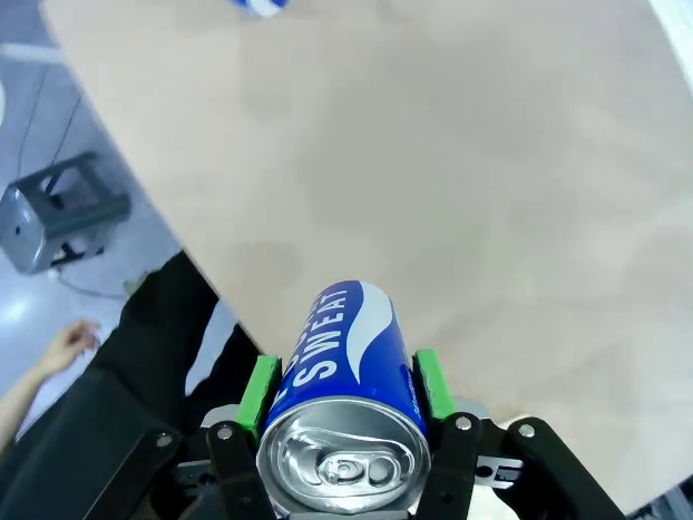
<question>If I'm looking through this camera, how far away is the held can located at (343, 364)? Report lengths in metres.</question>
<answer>The held can located at (343, 364) is at a depth of 0.118 metres.</answer>
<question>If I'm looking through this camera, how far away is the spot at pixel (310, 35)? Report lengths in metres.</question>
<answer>The spot at pixel (310, 35) is at a depth of 0.348 metres.</answer>
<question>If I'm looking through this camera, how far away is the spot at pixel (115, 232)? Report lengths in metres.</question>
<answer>The spot at pixel (115, 232) is at a depth of 1.396 metres.</answer>
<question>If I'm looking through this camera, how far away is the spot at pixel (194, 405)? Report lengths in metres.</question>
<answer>The spot at pixel (194, 405) is at a depth of 0.664 metres.</answer>
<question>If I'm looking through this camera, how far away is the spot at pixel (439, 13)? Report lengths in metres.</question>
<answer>The spot at pixel (439, 13) is at a depth of 0.327 metres.</answer>
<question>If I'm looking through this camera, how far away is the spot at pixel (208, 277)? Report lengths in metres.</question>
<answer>The spot at pixel (208, 277) is at a depth of 0.438 metres.</answer>
